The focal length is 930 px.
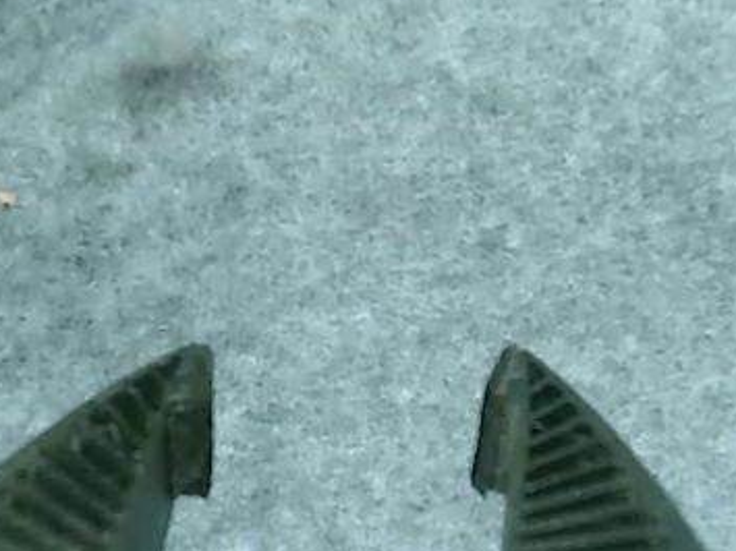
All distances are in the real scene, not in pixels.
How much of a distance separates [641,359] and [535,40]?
2.52 inches

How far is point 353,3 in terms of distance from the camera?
0.18 m

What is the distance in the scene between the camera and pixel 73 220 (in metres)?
0.17

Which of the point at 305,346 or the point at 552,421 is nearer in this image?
the point at 552,421

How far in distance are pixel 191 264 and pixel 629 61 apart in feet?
0.30

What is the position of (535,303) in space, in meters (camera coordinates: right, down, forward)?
(0.031, 0.005, 0.181)

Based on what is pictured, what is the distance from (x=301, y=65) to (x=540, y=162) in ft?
0.16

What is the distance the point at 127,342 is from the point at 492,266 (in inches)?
2.74

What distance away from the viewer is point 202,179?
6.75 inches

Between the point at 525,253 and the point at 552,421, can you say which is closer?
the point at 552,421

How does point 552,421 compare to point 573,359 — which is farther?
point 573,359

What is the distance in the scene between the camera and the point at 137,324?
17.0 centimetres

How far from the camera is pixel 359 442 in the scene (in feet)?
0.58

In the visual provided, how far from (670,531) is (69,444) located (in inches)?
2.46

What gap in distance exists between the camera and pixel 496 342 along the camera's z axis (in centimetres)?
18.0

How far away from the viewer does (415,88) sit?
0.18 metres

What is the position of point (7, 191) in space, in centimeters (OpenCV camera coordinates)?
(-6.7, -1.5, 16.7)

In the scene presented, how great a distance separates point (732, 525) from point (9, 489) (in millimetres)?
143

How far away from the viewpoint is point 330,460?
0.575 feet

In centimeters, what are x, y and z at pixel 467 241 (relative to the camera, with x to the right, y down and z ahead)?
(1.9, -0.7, 17.9)

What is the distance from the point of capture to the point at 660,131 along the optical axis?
0.18 meters
